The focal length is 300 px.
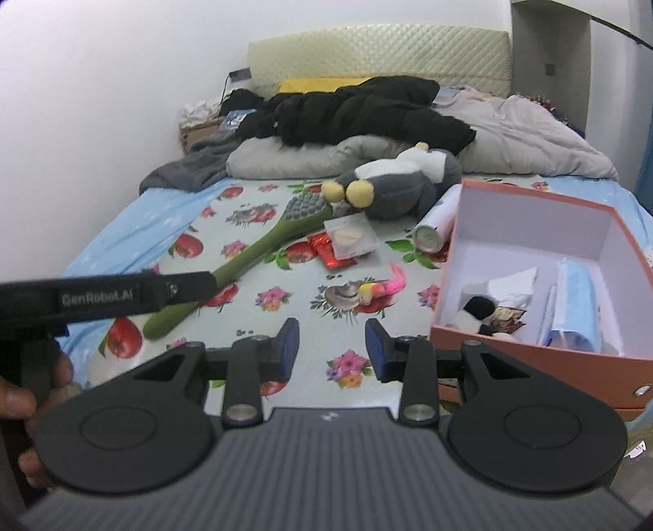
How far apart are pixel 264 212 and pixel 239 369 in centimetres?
65.6

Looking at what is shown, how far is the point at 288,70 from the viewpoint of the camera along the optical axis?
5.946ft

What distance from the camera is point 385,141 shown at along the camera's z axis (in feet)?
2.496

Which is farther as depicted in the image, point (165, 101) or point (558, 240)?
point (165, 101)

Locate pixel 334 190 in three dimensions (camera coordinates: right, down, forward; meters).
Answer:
(0.003, -0.125, 0.609)

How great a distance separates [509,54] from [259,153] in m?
1.883

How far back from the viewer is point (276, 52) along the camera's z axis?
175.4 centimetres

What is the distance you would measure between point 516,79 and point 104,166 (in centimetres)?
266.2

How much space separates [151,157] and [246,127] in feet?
3.042

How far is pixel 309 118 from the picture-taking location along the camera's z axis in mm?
841

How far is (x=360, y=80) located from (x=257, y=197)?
4.668ft

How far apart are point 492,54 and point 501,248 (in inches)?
72.60

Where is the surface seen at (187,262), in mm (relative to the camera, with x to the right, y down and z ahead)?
(-293, 21, 564)

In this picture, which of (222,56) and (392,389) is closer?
(392,389)

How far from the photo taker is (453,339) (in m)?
0.238

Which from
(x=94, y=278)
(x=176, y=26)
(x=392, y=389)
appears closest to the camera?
(x=94, y=278)

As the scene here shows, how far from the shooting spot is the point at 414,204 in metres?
0.572

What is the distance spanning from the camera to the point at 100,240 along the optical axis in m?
0.717

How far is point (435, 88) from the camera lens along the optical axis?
970mm

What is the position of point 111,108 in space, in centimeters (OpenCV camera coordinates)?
(-123.8, -80.6, 121.8)

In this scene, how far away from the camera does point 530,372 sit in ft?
0.207

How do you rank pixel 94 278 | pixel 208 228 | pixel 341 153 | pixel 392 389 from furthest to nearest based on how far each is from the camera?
pixel 341 153 > pixel 208 228 > pixel 392 389 > pixel 94 278

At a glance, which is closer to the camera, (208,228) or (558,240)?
(558,240)
